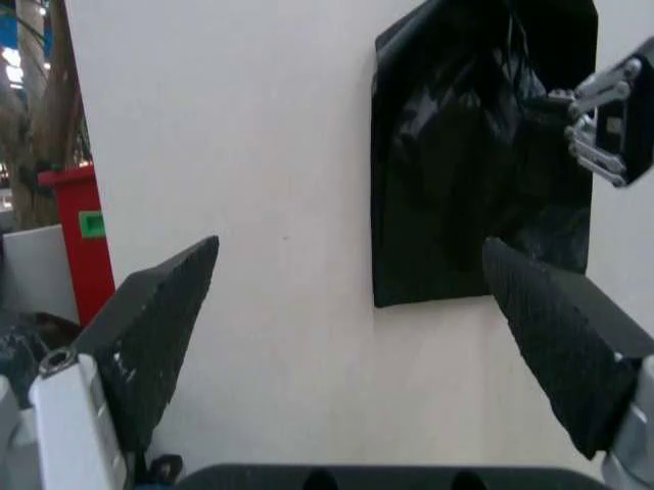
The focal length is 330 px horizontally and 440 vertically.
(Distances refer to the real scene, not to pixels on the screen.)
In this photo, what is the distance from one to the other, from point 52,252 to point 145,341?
31.71 inches

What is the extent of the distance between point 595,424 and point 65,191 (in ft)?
2.673

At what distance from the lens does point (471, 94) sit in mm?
457

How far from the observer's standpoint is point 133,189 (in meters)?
0.494

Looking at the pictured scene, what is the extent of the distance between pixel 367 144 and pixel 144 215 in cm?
34.8

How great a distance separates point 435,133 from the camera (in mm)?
465

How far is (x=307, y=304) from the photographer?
1.791ft

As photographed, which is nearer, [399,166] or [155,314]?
[155,314]

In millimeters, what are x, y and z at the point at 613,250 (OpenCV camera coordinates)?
(480, 3, 552)

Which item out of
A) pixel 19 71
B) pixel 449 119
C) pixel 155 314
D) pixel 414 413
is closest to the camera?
pixel 155 314

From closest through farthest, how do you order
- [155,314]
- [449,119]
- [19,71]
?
[155,314], [449,119], [19,71]

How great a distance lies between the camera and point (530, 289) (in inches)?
3.80

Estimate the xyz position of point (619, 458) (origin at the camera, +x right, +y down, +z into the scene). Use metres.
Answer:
(0.064, 0.034, 0.073)

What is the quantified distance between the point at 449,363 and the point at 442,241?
0.605ft

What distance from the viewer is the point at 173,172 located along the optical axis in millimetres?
491

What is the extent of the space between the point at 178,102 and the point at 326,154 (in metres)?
0.220

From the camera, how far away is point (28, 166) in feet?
2.608

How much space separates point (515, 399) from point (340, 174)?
44.8 cm

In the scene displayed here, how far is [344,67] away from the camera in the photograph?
47.2cm

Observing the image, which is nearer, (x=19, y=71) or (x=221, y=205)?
(x=221, y=205)

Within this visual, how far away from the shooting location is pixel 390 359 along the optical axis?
1.887 ft

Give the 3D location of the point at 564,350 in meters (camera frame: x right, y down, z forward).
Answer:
(0.061, 0.020, 0.084)

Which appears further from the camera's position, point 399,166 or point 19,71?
point 19,71
